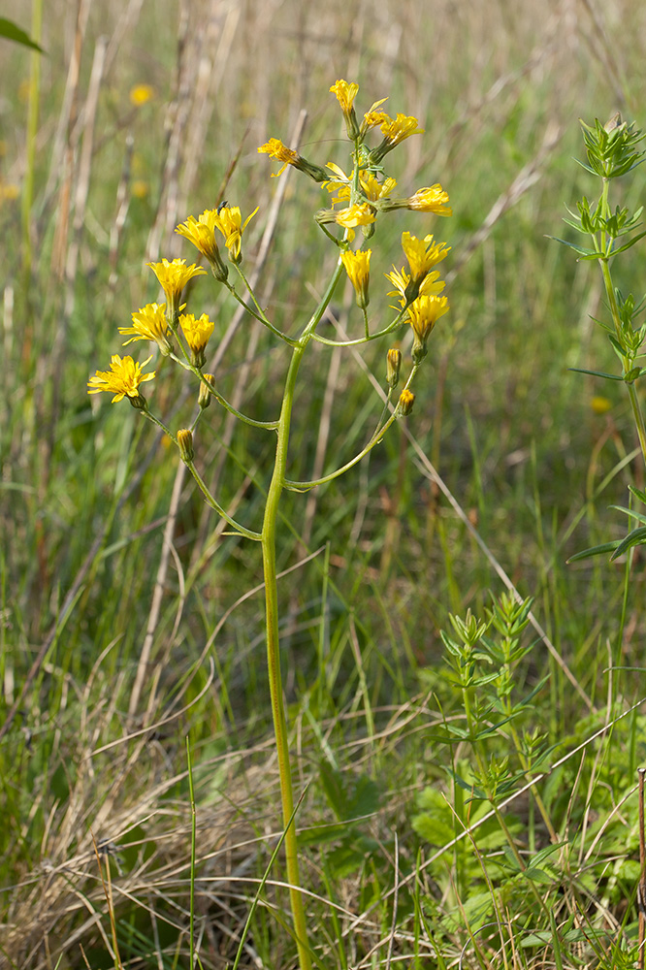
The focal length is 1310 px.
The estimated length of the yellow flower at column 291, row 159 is 21 mm.
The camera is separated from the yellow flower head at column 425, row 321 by 385 mm.
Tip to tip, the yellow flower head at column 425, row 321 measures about 20 mm.
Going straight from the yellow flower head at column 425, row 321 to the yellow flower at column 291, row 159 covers 61 mm.
